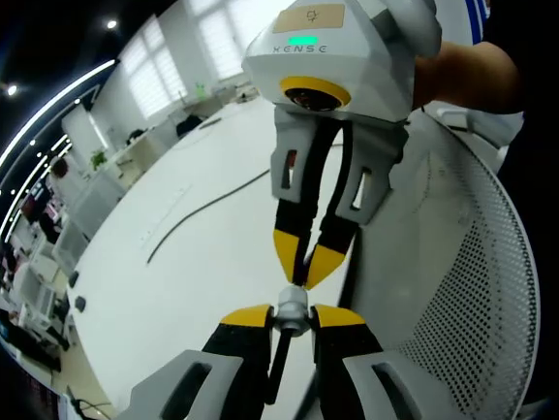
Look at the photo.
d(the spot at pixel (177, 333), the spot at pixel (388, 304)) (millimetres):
370
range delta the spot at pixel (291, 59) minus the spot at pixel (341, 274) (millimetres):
-254
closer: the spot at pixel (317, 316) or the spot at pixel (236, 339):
spot at pixel (236, 339)
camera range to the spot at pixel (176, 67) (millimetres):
2249
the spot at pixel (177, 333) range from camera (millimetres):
304
